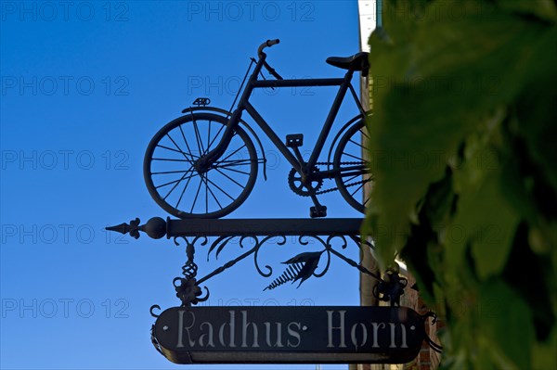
length estimate for the decorative finial (metres)	0.2
range to the horizontal metal bar at [263, 227] (metres)	4.3
the hanging sign board max extent (metres)	0.8
camera range to the decorative finial (metres)	4.3
